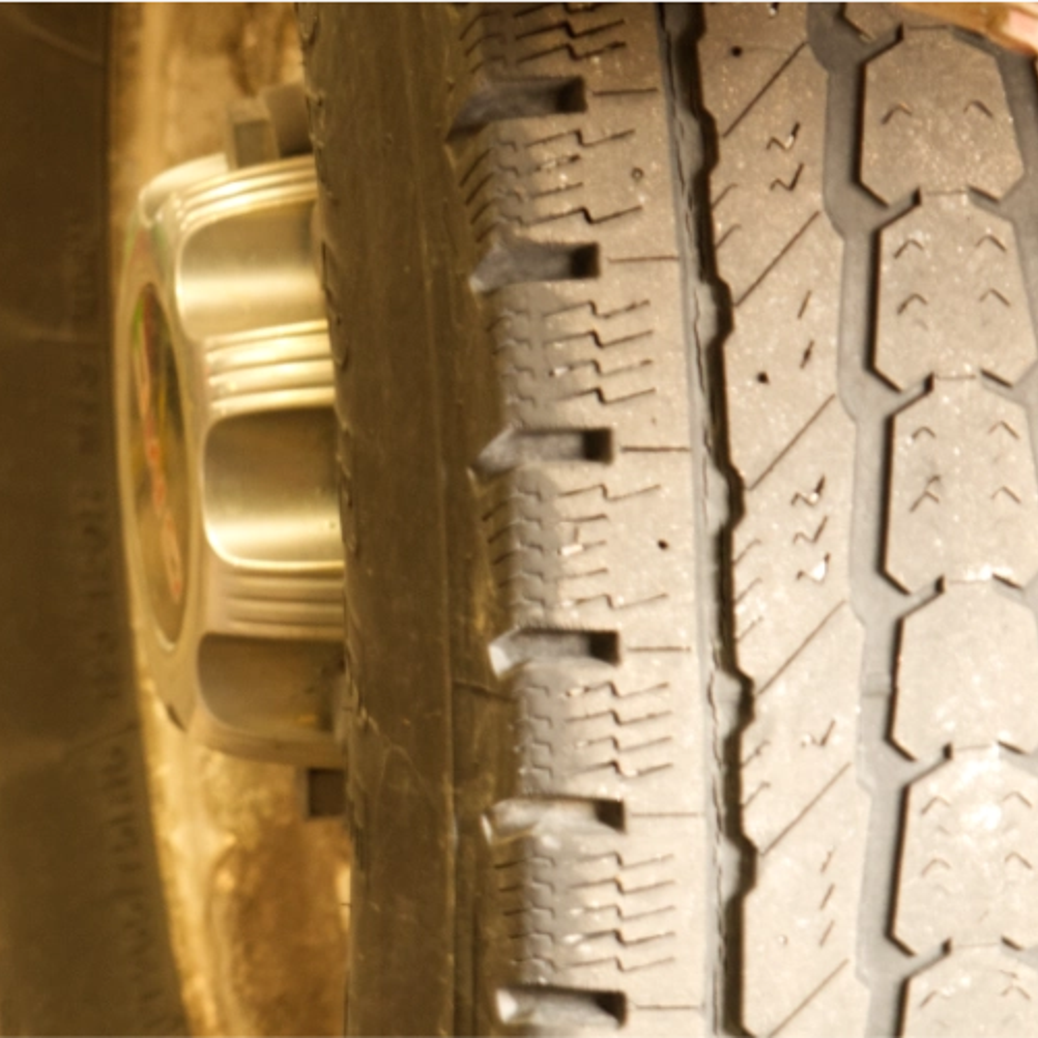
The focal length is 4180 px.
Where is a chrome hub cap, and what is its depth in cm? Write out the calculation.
Position in the image: (235, 460)
Edge pixels: (214, 158), (249, 753)
Apparent size = sqrt((249 - 214)^2 + (753 - 158)^2) = 596 px
True size ≈ 17.0 cm
Distance = focal length * true size / apparent size = 4180 * 17.0 / 596 = 119.2 cm
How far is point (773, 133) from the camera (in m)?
1.05
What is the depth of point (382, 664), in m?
1.09
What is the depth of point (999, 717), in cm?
104.7
